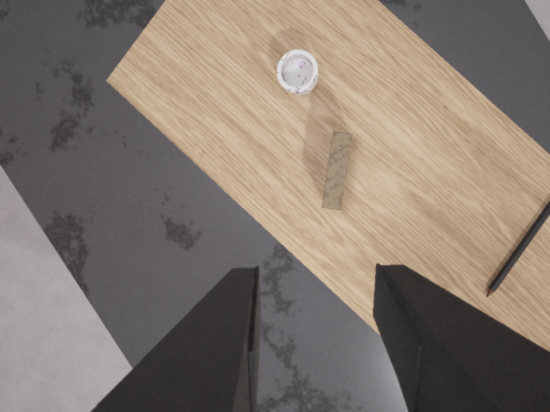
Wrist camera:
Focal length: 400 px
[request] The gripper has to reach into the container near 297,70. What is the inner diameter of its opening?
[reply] 3 cm.
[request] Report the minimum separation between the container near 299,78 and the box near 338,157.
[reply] 5 cm.
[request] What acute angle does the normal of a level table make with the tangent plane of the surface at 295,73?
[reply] 90 degrees.
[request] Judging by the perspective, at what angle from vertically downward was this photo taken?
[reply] 12 degrees.
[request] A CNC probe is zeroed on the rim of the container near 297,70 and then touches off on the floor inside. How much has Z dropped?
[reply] 2 cm.
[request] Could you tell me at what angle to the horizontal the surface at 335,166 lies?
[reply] 0 degrees.
